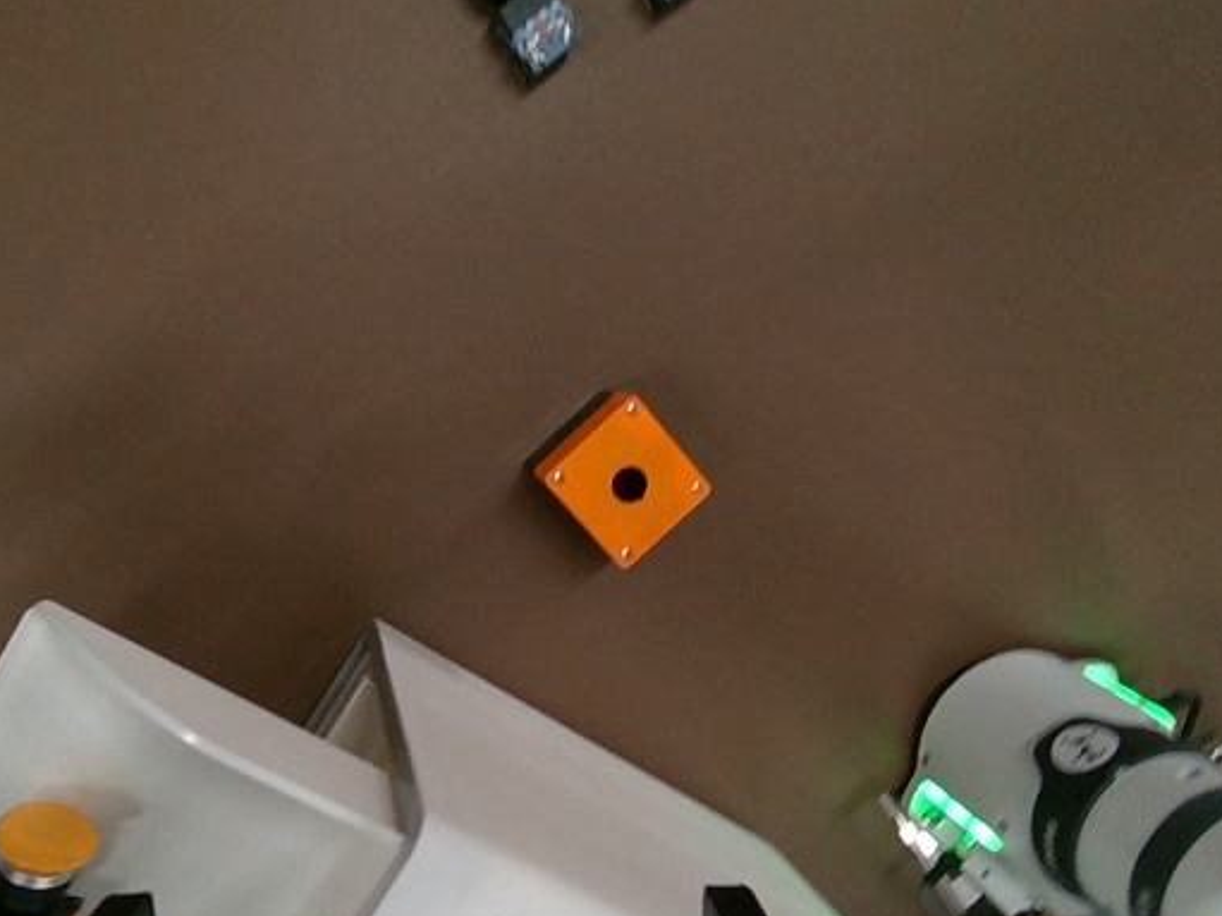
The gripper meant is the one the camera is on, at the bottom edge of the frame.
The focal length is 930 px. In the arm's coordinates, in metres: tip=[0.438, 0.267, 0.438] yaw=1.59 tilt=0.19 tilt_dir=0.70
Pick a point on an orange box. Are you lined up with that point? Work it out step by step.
Orange box: pixel (618, 469)
Spot straight below the gripper: (385, 485)
Error right in the image ≈ 0.135 m
Error up in the image ≈ 0.013 m
Image right, in the arm's axes = (cos(yaw), sin(yaw)) = (cos(1.59), sin(1.59)) = (-0.019, 1.000)
Image up, in the arm's axes = (-sin(yaw), cos(yaw)) = (-1.000, -0.019)
Move = error right × image right + error up × image up = 0.135 × (-0.019, 1.000) + 0.013 × (-1.000, -0.019) = (-0.016, 0.135) m
Target = tip + move = (0.438, 0.267) + (-0.016, 0.135) = (0.422, 0.402) m
Length of the move = √((-0.016)² + 0.135²) = 0.136 m
Lined up (within 0.02 m)? 0.136 ≥ 0.02, so no
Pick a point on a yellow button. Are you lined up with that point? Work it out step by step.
Yellow button: pixel (44, 840)
Spot straight below the gripper: (385, 485)
Error right in the image ≈ -0.140 m
Error up in the image ≈ -0.090 m
Image right, in the arm's axes = (cos(yaw), sin(yaw)) = (cos(1.59), sin(1.59)) = (-0.019, 1.000)
Image up, in the arm's axes = (-sin(yaw), cos(yaw)) = (-1.000, -0.019)
Move = error right × image right + error up × image up = -0.140 × (-0.019, 1.000) + (-0.090) × (-1.000, -0.019) = (0.093, -0.138) m
Target = tip + move = (0.438, 0.267) + (0.093, -0.138) = (0.531, 0.129) m
Length of the move = √(0.093² + (-0.138)²) = 0.166 m
Lined up (within 0.02 m)? 0.166 ≥ 0.02, so no
